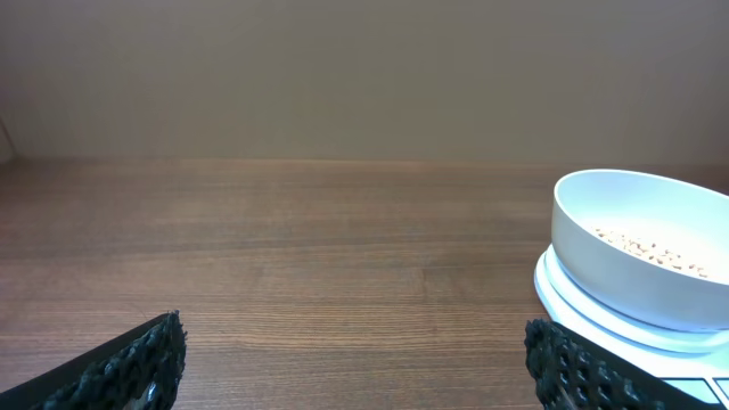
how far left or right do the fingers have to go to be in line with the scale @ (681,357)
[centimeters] 23.0 cm to the right
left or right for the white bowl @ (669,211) right
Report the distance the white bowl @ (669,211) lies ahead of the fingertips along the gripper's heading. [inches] 9.4 in
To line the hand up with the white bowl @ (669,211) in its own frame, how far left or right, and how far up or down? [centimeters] 28.7 cm to the right and 8.4 cm down
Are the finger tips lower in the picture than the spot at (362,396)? no
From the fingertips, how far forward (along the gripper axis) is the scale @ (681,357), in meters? 0.121 m
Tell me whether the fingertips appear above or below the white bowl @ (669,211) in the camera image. below
